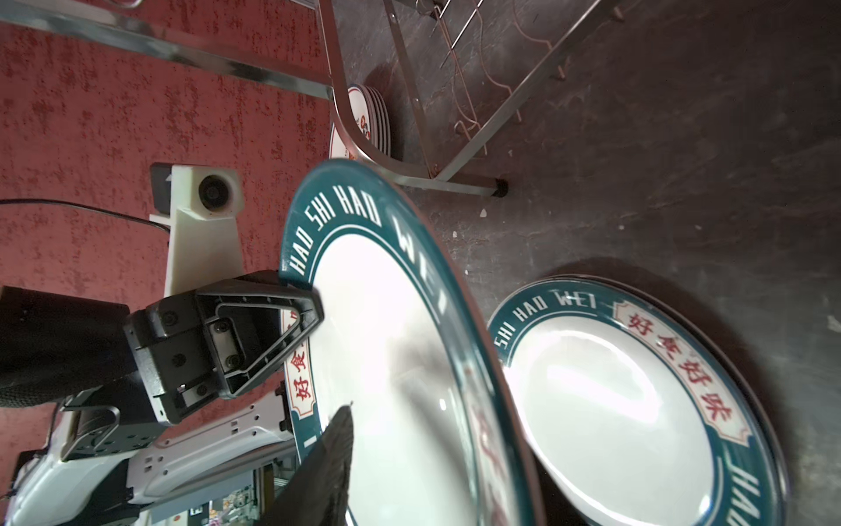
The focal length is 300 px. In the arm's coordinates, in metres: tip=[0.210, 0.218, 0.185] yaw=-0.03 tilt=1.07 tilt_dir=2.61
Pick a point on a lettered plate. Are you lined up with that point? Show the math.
Lettered plate: at (398, 355)
Going straight down, the gripper lands at: (641, 345)
Offset right in the picture ≈ -0.022 m
Offset up in the picture ≈ 0.014 m (as if seen from straight overhead; perspective puts the point's pixel below the landing spot)
Picture right, in the arm's axes = (cos(yaw), sin(yaw)) = (cos(-0.03), sin(-0.03)) = (1.000, -0.030)
Picture up, in the arm's axes = (-sin(yaw), cos(yaw)) = (0.030, 1.000)
Move = offset right · picture right + offset up · picture up = -0.022 · (1.000, -0.030) + 0.014 · (0.030, 1.000) = (-0.022, 0.015) m
Target = tip + move = (0.210, 0.218) + (-0.022, 0.015) = (0.188, 0.233) m
Distance to move = √((-0.022)² + 0.015²) = 0.027 m
Lined up (within 0.02 m)? 0.027 ≥ 0.02, so no
